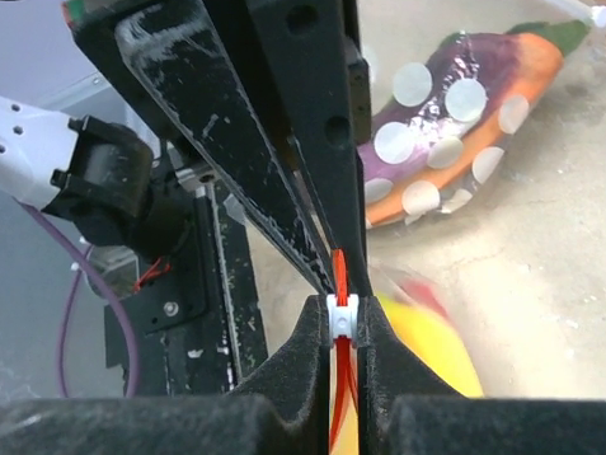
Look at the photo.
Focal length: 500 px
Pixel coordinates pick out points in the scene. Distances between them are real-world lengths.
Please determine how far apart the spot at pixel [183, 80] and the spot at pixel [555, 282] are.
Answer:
The distance is about 33.9cm.
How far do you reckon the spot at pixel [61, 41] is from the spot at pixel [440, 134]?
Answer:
Estimated: 51.0cm.
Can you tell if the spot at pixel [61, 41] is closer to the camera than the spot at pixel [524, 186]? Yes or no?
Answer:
no
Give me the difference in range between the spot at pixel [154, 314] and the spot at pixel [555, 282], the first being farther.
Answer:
My estimate is 12.3cm.
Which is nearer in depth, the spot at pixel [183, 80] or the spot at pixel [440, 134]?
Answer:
The spot at pixel [183, 80] is closer.
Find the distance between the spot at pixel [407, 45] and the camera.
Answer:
Estimated at 36.0cm.
